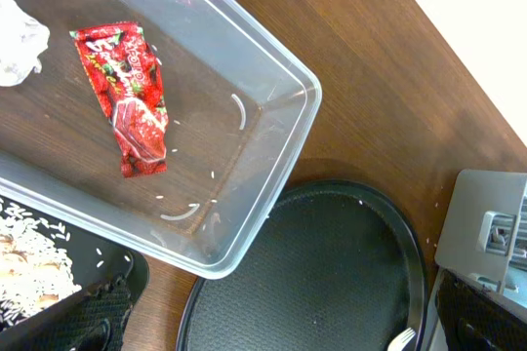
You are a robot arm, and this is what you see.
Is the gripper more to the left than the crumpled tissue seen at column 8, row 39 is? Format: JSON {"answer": false}
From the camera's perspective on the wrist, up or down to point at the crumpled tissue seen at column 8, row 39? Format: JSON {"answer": "up"}
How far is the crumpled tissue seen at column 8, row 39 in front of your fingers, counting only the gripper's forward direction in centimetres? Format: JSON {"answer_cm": 18.5}
